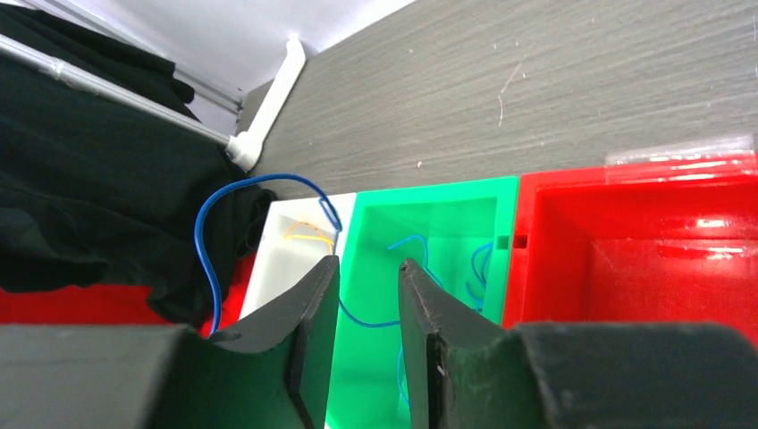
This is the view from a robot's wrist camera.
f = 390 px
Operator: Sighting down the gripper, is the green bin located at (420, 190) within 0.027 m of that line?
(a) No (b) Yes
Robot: a
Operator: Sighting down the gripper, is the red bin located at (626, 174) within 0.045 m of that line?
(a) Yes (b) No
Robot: b
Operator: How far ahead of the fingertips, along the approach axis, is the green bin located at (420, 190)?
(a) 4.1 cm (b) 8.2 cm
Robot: b
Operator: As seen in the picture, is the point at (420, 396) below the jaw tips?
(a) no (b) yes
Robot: b
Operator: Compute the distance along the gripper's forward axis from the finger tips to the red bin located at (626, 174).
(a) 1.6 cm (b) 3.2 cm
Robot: b
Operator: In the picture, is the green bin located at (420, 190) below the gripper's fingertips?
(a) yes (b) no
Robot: b
